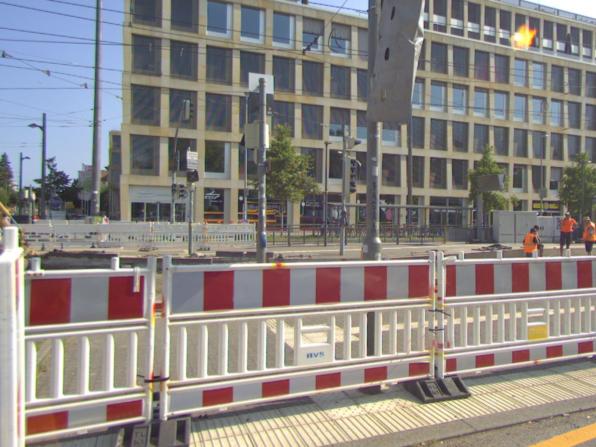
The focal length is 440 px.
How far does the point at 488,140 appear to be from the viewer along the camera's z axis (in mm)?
45026

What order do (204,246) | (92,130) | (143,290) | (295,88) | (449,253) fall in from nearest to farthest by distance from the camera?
(295,88)
(143,290)
(449,253)
(204,246)
(92,130)

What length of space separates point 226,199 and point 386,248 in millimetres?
20853

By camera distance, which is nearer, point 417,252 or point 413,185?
point 417,252

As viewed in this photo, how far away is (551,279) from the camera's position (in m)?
3.97

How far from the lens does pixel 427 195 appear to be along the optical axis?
4254 cm

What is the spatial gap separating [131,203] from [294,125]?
48.3 feet

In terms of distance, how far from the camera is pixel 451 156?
43492mm

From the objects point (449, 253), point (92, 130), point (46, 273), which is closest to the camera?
point (46, 273)

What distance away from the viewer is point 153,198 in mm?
34427

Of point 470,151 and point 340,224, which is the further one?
point 470,151

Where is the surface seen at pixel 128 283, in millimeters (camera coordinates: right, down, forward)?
(-4899, 1657, 12858)

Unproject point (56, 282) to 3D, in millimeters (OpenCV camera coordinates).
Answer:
(-7014, 1628, 13044)

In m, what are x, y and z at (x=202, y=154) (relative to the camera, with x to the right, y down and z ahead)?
(-7.74, -5.40, 35.53)

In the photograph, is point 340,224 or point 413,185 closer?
point 340,224

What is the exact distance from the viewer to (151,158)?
34.3m

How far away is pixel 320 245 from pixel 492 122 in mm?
34140

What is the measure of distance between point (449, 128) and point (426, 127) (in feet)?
9.30

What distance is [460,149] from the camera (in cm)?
4379

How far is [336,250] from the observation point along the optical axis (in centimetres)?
1737

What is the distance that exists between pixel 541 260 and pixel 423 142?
40561 millimetres

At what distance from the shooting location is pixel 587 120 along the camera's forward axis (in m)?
50.9

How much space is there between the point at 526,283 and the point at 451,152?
139 feet
